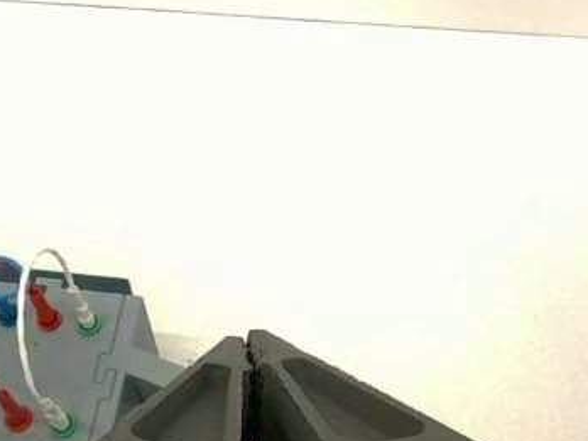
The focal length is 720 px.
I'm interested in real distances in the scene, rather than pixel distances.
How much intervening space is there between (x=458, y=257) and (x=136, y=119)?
28.0cm

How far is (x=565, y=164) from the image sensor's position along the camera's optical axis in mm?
581

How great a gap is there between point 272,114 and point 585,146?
0.247m

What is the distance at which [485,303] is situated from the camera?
1.663ft

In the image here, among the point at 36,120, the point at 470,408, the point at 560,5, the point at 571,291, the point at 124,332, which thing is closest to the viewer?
the point at 124,332

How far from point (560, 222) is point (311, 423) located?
494mm

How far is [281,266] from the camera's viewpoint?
0.516m

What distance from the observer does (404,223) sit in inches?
21.35

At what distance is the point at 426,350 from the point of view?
0.483 metres

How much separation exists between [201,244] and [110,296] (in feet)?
0.450

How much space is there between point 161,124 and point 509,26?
0.322 metres

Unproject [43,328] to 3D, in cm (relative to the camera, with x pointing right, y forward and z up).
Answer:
(-14.0, 38.6, -6.0)

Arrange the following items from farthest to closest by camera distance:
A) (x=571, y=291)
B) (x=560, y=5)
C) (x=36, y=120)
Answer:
(x=560, y=5)
(x=36, y=120)
(x=571, y=291)

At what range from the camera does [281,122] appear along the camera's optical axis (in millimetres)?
599

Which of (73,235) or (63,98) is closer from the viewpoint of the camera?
(73,235)

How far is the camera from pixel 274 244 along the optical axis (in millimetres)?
528

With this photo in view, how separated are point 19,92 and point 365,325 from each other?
1.179 ft

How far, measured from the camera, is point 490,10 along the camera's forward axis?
0.654 metres

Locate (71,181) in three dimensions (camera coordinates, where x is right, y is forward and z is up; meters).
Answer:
(-0.175, 0.550, 0.031)

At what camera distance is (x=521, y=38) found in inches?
26.28

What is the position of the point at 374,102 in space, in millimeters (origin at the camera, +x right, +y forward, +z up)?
(65, 614, 99)

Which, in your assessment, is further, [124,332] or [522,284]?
[522,284]

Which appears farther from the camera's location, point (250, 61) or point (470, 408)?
point (250, 61)
